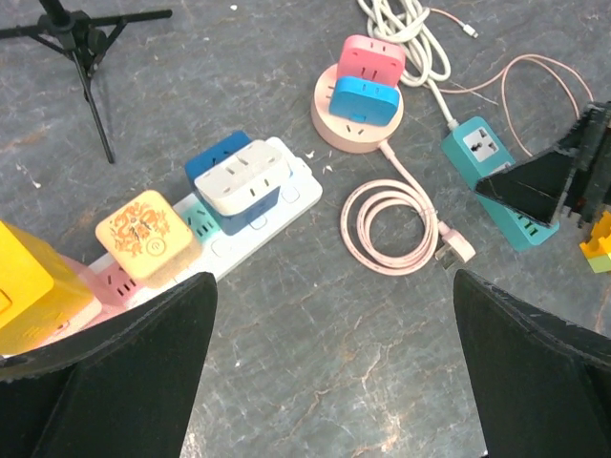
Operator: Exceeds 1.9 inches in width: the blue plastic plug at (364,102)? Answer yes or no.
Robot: Yes
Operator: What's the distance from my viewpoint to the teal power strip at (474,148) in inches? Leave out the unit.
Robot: 18.3
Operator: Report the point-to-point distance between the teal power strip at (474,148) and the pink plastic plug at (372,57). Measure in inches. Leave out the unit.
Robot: 6.0
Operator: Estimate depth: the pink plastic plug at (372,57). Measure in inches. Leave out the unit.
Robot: 15.9
